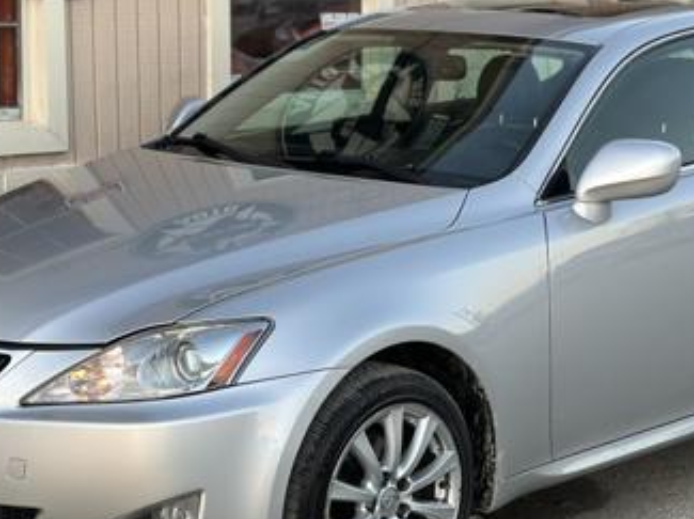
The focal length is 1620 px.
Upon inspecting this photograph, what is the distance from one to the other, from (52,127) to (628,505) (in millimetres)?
2894

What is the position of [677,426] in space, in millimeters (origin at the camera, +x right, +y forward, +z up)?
(1021, 4975, -514)

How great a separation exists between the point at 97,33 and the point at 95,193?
81.6 inches

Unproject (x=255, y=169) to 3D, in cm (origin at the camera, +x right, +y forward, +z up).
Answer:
(-28, 493, 27)

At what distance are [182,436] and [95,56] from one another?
338 centimetres

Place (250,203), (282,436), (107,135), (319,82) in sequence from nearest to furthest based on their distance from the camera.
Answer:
(282,436), (250,203), (319,82), (107,135)

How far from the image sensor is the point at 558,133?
185 inches

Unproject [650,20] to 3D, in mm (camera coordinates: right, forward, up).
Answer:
(978, 5188, 771)

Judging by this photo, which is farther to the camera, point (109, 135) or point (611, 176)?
point (109, 135)

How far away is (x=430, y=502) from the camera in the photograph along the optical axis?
168 inches

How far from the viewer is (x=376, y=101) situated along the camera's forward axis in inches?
203

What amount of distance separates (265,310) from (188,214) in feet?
2.21

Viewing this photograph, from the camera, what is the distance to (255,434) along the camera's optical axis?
12.5 ft

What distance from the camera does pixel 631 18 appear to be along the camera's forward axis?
5.23 m

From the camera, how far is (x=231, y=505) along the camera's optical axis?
3.81 meters

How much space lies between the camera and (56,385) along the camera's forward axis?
3832mm

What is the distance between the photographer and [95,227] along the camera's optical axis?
177 inches

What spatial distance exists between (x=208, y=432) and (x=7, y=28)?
132 inches

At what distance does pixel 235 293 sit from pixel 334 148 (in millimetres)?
1138

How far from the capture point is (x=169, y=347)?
3863 mm

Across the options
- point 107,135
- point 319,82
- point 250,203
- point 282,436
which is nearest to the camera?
point 282,436

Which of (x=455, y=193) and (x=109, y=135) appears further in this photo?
(x=109, y=135)

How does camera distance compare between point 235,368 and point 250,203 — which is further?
point 250,203
